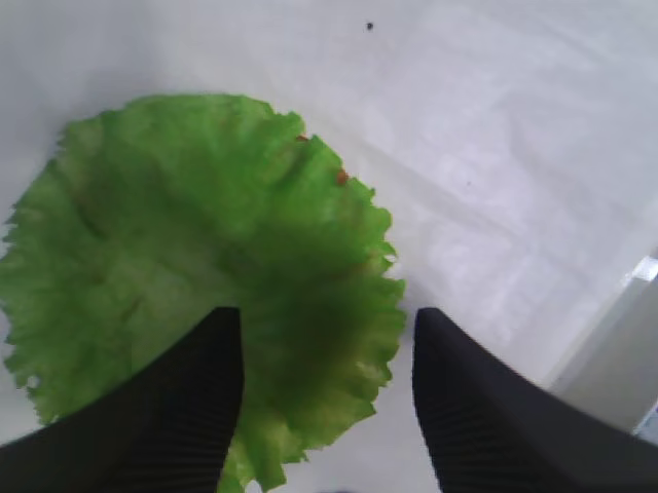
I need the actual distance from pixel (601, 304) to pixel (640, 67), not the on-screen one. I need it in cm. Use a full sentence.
Pixel (601, 304) and pixel (640, 67) are 7.1 cm apart.
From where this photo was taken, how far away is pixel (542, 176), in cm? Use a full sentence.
In camera coordinates, pixel (542, 176) has a depth of 15.3 cm.
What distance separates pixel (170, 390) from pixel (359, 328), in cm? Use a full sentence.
The segment joining pixel (170, 390) and pixel (359, 328) has a length of 7.2 cm.
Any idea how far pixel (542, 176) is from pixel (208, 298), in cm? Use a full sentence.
A string stretched from pixel (542, 176) to pixel (208, 298) would measure 10.6 cm.
